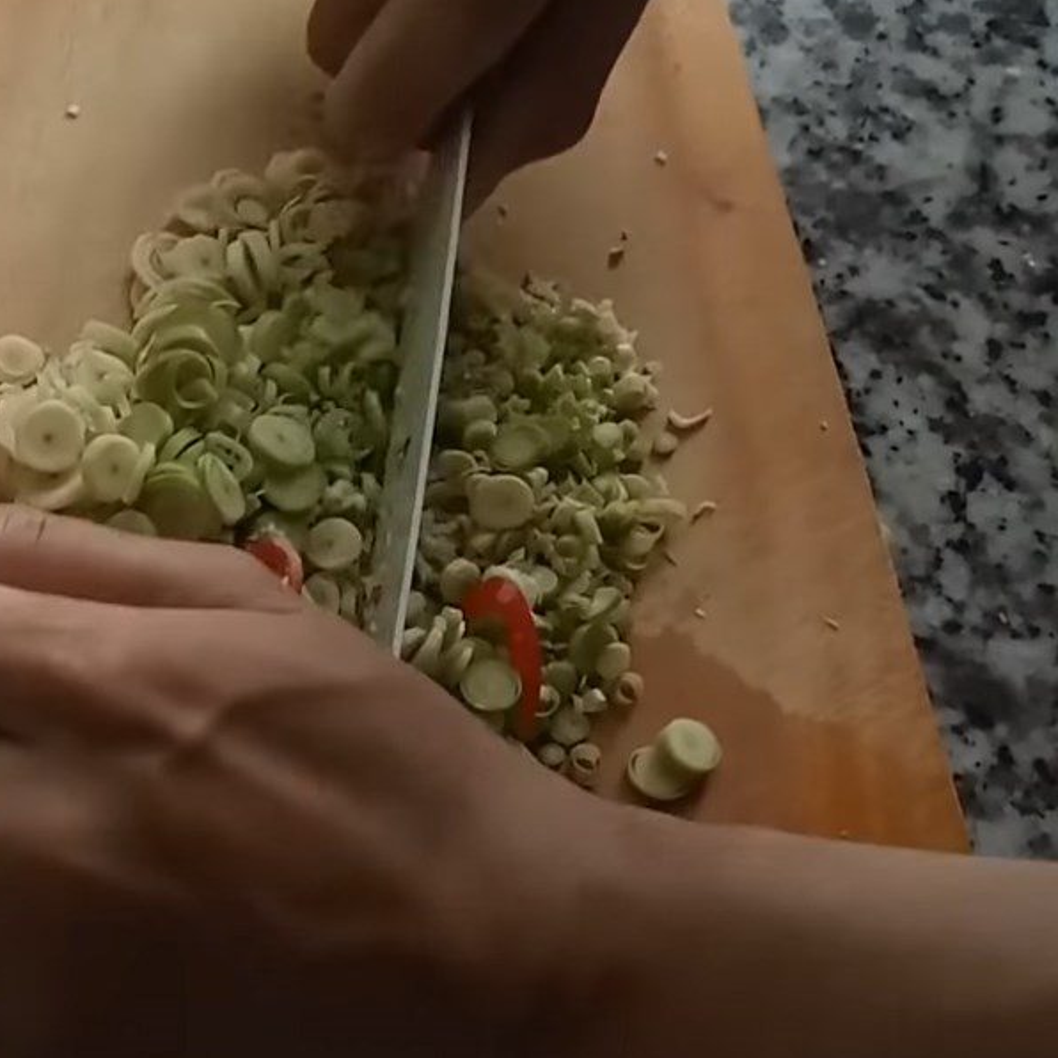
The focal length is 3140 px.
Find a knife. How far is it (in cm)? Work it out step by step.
Location: (416, 384)
Edge pixels: (384, 645), (464, 112)
Size in the image = sqrt((464 - 384)^2 + (645 - 112)^2) = 539 px
Physical size ≈ 11.3 cm
Distance = focal length * physical size / size in the image = 3140 * 11.3 / 539 = 65.8 cm
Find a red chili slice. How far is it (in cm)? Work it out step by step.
Location: (519, 641)
Edge pixels: (490, 577), (533, 737)
Size in the image = sqrt((533 - 490)^2 + (737 - 577)^2) = 166 px
Physical size ≈ 3.5 cm
Distance = focal length * physical size / size in the image = 3140 * 3.5 / 166 = 66.2 cm
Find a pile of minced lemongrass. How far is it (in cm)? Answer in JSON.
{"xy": [316, 419], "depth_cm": 67.8}
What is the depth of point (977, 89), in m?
0.843
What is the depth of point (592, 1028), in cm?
53.8
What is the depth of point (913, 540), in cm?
75.6
